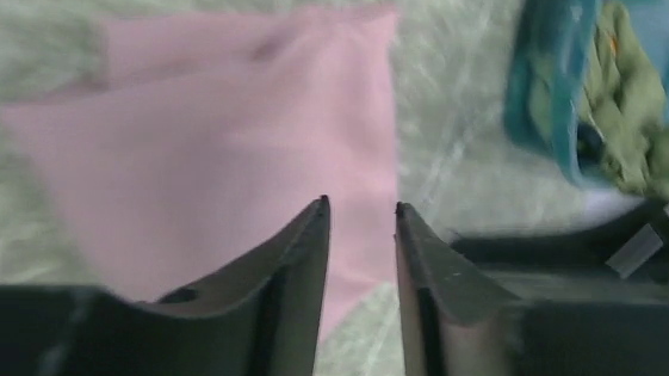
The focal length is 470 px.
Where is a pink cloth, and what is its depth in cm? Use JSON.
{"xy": [223, 121], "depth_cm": 26.3}
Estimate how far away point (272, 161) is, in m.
0.288
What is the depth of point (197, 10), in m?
0.241
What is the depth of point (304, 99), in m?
0.290
